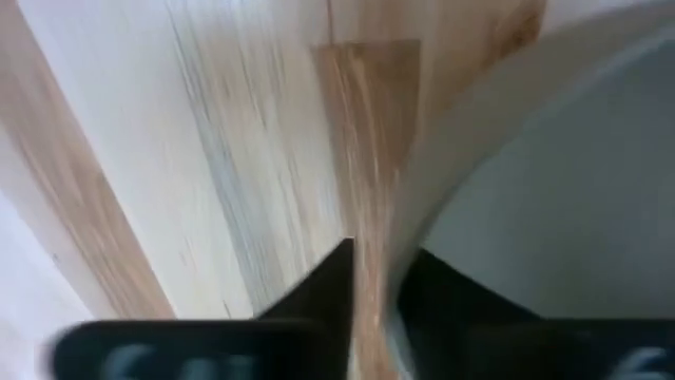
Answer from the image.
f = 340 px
Prompt: what depth is the spot at (402, 102) at
Report lengths in centimeters.
Response: Approximately 13.5 cm

Prompt: please estimate depth for the spot at (293, 279)
Report lengths in centimeters.
Response: Approximately 18.8 cm

Prompt: Along the viewing direction, how far away is the spot at (201, 311) in centimeters?
Response: Approximately 19.7 cm

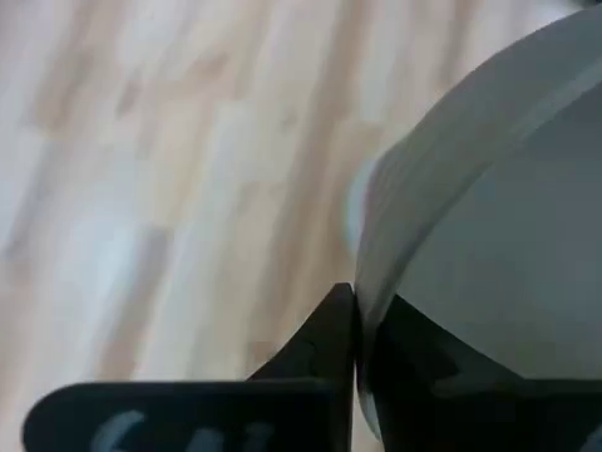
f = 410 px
Prompt: what depth is the spot at (368, 202) at
Report lengths in centimeters.
Response: Approximately 45.0 cm

Prompt: please estimate depth for the spot at (35, 124)
Report lengths in centimeters.
Response: Approximately 37.3 cm

Prompt: Along the viewing direction, how far away is the spot at (158, 226) in centimeters?
Response: Approximately 39.4 cm

